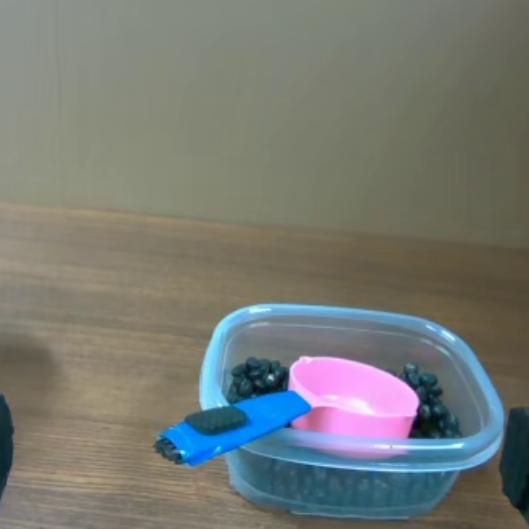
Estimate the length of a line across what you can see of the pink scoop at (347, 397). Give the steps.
Actual span ≈ 7.3 cm
Opposite edges: (290, 389), (416, 407)
Apparent span = sqrt((416 - 290)^2 + (407 - 389)^2) = 127 px
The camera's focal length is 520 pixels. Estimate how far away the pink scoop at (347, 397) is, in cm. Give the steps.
Depth = focal length * actual span / apparent span = 520 * 7.3 / 127 = 29.9 cm
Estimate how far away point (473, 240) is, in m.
0.652
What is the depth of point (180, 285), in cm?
49.5
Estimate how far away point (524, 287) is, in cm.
56.4
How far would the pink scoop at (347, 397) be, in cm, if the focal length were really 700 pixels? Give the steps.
Depth = focal length * actual span / apparent span = 700 * 7.3 / 127 = 40.2 cm
